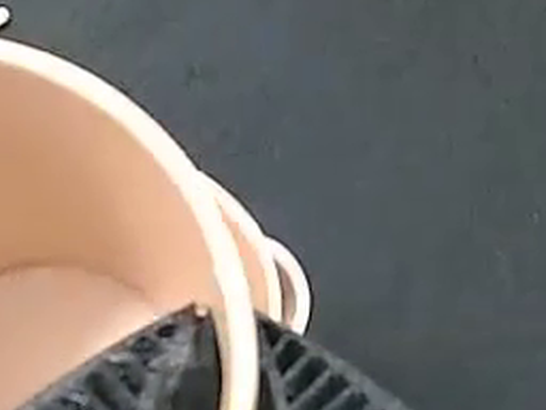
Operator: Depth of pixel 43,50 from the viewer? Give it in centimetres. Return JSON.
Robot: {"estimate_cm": 42.9}
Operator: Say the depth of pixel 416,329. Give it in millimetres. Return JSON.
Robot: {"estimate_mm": 415}
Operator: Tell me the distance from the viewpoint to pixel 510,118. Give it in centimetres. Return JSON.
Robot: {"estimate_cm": 47.0}
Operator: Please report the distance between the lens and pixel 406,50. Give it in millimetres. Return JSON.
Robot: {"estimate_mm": 473}
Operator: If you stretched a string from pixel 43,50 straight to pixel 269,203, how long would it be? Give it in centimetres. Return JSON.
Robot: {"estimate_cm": 12.2}
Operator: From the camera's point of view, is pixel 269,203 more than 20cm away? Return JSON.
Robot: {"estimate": true}
